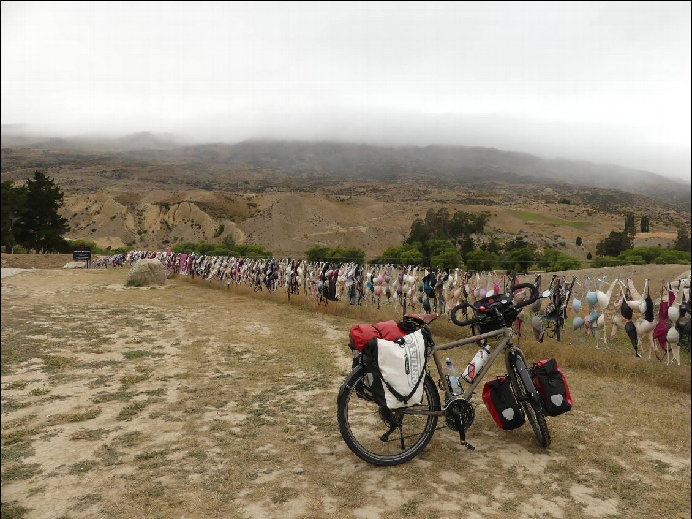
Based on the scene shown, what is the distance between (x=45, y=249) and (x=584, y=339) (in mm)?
40714

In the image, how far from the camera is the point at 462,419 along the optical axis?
3.55 metres

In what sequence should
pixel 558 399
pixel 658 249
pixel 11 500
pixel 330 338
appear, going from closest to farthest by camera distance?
pixel 11 500 → pixel 558 399 → pixel 330 338 → pixel 658 249

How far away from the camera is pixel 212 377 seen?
5766 mm

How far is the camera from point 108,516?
2.69 m

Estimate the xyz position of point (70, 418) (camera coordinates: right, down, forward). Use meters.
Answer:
(-2.92, 1.68, 4.23)

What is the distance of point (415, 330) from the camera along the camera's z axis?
3484mm

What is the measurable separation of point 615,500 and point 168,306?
12.1 meters

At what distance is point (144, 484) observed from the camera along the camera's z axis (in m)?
3.05

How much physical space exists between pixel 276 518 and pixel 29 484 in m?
1.96

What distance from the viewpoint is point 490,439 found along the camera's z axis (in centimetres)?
392

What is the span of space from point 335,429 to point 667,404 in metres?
4.23

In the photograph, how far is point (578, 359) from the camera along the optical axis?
6.48m

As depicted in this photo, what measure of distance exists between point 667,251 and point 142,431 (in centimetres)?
4795

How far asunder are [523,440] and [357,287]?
23.1ft

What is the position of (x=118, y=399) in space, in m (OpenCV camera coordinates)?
(-2.76, 1.69, 4.86)

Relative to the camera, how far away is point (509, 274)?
278 inches

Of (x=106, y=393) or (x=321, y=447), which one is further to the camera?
(x=106, y=393)

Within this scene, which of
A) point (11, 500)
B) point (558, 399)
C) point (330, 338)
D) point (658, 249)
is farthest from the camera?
point (658, 249)

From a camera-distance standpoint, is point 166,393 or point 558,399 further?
point 166,393

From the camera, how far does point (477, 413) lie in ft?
15.0

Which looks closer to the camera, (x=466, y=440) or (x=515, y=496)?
(x=515, y=496)

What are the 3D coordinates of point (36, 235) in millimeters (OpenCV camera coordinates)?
(-16407, -1266, 21219)
